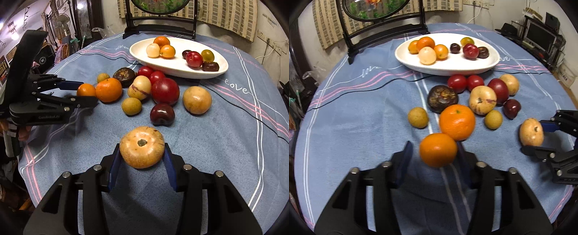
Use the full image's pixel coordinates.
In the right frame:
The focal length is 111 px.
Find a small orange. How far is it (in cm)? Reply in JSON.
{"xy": [438, 152], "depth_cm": 9.7}
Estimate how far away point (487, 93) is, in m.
0.134
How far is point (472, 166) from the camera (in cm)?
7.6
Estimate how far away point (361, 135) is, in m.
0.140
